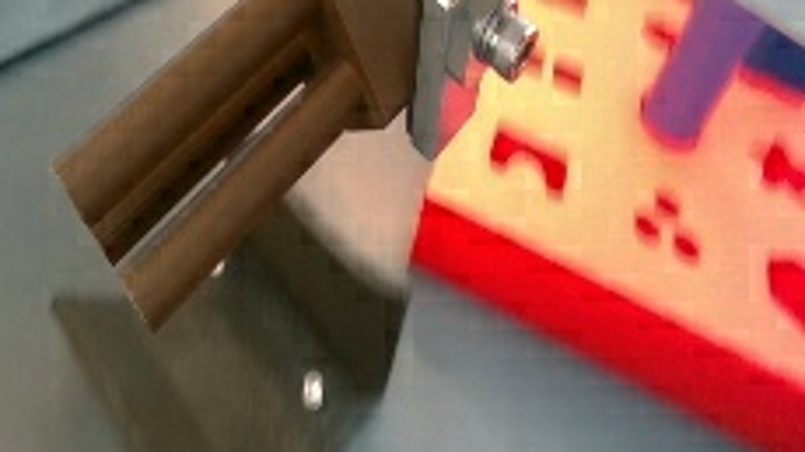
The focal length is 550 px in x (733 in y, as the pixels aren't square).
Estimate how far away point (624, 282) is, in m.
0.265
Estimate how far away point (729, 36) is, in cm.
27.7
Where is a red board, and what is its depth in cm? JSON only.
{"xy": [680, 275], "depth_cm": 27.1}
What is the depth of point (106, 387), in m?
0.227
